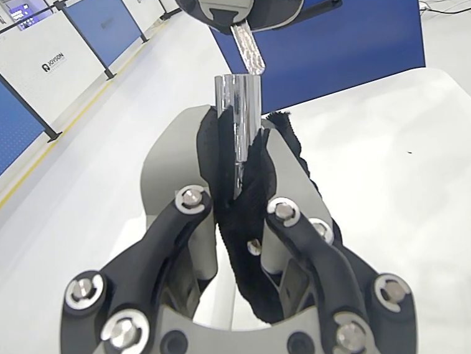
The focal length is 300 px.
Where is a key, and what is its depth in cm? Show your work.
Pixel: (249, 50)
Endpoints: (238, 25), (259, 75)
Span in pixels = √((259 − 238)² + (75 − 25)²) = 54 px
Physical span ≈ 2.3 cm
Distance from the camera = focal length × physical span / span in pixels = 300 × 2.3 / 54 = 12.8 cm
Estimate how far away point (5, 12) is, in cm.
495.5
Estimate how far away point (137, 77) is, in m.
3.830
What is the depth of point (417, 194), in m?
0.367
